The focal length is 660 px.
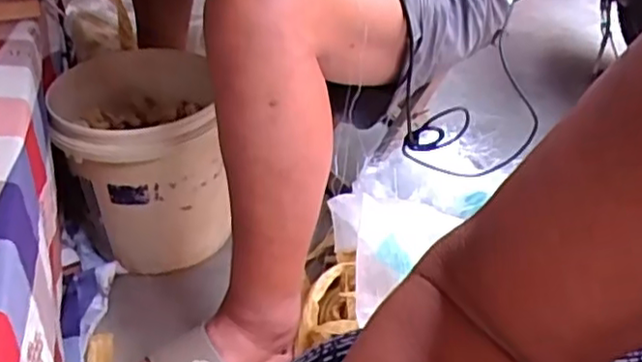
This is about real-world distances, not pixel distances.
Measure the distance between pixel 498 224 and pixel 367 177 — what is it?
753 mm

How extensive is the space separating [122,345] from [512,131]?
0.89 m

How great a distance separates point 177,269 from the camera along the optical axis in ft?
3.30

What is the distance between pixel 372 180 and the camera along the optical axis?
3.320 feet

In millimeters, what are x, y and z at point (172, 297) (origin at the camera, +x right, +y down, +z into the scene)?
(-219, 172, 971)

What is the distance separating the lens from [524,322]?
266mm

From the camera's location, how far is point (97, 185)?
887mm

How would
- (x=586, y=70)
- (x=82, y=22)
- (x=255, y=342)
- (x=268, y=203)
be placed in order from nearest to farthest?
1. (x=268, y=203)
2. (x=255, y=342)
3. (x=82, y=22)
4. (x=586, y=70)

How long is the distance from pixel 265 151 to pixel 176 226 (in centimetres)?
33.4

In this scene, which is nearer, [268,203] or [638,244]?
[638,244]

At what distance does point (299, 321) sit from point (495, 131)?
72.6 centimetres

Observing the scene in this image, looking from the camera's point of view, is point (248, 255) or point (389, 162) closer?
point (248, 255)

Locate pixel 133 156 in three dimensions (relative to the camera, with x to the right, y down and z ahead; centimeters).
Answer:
(-23.9, -3.1, 84.0)

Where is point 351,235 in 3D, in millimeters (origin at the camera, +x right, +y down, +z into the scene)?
(40, 72, 871)

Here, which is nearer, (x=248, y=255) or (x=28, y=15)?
(x=248, y=255)

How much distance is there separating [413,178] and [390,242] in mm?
327

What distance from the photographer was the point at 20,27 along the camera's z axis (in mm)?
809

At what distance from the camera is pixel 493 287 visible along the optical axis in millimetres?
270

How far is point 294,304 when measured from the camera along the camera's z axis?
0.80m

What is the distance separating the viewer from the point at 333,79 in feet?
2.57

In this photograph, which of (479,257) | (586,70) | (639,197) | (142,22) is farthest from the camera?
(586,70)

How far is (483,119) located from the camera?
4.487 feet

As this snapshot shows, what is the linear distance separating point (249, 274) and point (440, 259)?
464 mm
